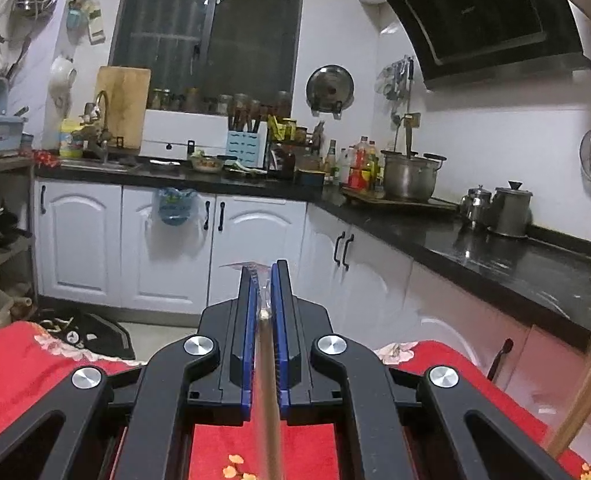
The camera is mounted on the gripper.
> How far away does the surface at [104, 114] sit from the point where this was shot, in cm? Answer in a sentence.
The camera sees the surface at [104, 114] at a depth of 160.4 centimetres.
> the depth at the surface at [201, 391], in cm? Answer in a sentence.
The range from the camera to the surface at [201, 391] is 7.1 centimetres.
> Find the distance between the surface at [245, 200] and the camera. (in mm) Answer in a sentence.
The surface at [245, 200] has a depth from the camera of 1534 millimetres.
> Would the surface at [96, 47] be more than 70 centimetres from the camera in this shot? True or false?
True.
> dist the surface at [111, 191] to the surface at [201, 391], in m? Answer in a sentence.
A string stretched from the surface at [111, 191] to the surface at [201, 391] would measure 1.517 metres.
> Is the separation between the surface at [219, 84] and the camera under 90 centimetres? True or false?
False.
